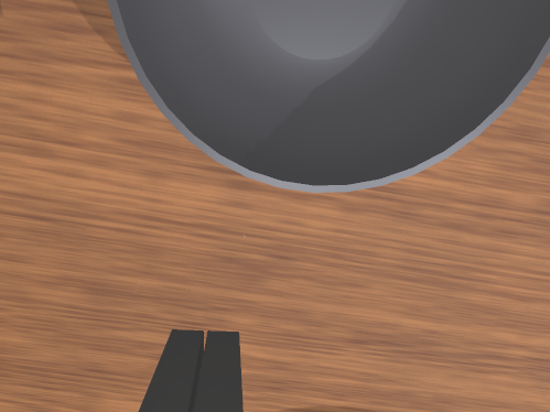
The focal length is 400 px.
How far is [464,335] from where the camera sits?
25.1cm

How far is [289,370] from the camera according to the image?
257 mm

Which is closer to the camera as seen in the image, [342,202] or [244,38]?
[244,38]

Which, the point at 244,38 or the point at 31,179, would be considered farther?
the point at 31,179

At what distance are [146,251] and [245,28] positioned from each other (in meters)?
0.124

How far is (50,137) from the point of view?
187 millimetres

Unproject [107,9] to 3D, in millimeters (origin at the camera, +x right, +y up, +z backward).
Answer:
(-71, 83, -166)

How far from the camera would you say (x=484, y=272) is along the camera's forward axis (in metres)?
0.232

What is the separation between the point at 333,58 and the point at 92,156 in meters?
0.122

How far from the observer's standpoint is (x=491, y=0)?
0.156 meters

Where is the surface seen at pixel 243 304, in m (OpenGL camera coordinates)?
(-0.019, -0.057, -0.233)

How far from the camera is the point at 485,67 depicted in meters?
0.157

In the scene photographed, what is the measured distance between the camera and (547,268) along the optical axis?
233mm

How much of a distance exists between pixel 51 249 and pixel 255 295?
0.115 m

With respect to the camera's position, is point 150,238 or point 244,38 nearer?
point 244,38

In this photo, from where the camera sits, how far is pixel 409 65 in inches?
6.83

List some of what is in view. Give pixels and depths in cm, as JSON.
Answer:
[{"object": "bowl", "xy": [337, 47], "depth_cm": 17.4}]

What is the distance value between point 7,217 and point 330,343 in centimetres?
19.5
